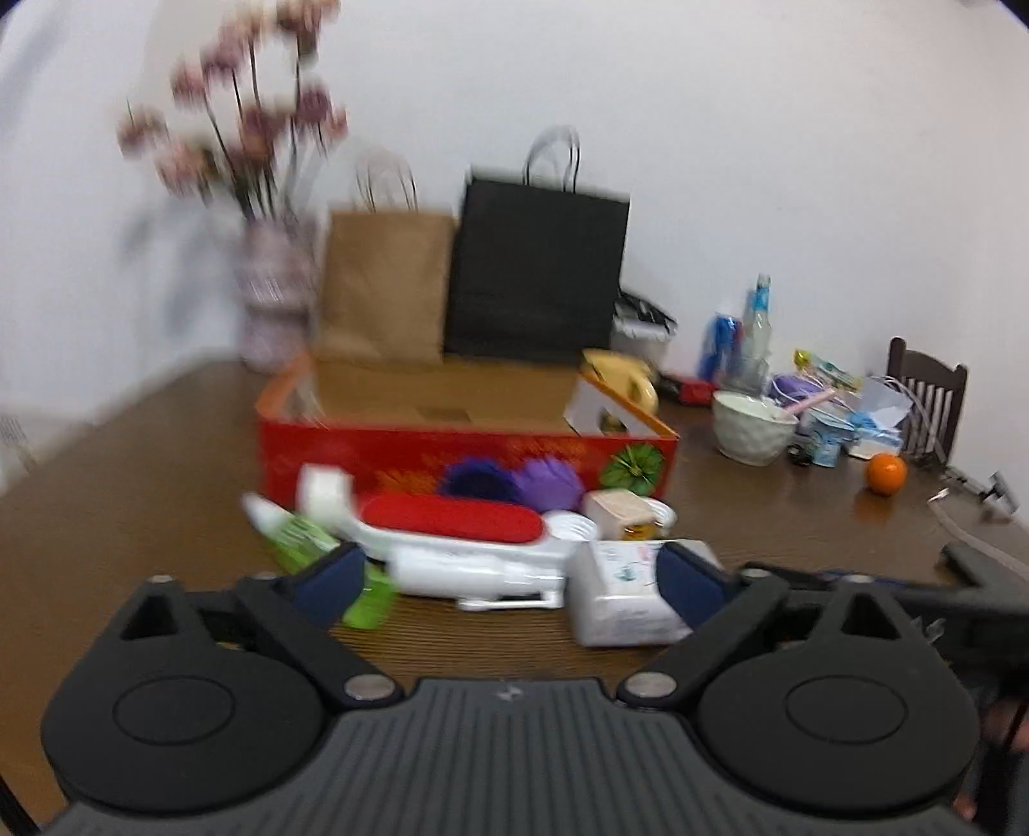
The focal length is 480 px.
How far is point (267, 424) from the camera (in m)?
0.294
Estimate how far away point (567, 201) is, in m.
0.666
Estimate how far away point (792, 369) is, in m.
0.945
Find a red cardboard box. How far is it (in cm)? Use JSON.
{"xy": [430, 404], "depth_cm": 54.6}
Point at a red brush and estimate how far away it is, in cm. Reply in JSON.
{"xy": [458, 517], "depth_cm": 28.8}
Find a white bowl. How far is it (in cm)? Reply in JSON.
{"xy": [755, 431], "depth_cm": 55.0}
